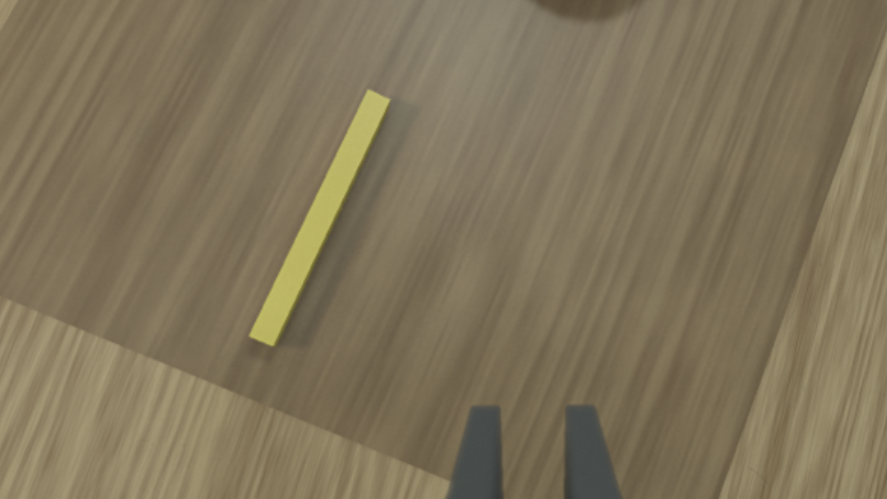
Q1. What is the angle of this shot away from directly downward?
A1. 10 degrees.

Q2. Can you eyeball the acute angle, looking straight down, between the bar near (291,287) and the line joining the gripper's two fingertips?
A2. 67 degrees.

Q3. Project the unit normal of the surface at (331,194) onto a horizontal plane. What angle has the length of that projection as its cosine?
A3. 90 degrees.

